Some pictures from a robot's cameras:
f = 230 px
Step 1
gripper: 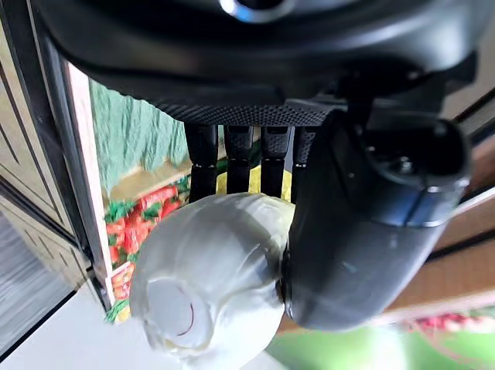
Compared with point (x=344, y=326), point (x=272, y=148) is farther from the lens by 6.5 centimetres.
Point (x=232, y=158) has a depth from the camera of 15.3 centimetres.
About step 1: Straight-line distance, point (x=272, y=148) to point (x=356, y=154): 9.4 centimetres.
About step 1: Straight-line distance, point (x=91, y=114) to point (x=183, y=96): 27.9 centimetres.
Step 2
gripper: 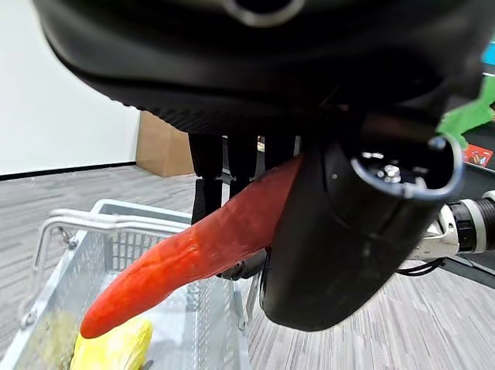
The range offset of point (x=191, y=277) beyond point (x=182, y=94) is 4.2 centimetres.
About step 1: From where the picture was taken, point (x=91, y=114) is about 27.1 centimetres away.
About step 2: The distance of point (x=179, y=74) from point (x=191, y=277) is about 8.0 centimetres.
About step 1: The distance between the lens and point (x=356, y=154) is 4.7 centimetres.
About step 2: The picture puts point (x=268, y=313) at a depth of 9.4 centimetres.
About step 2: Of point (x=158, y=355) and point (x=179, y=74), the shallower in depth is point (x=179, y=74).
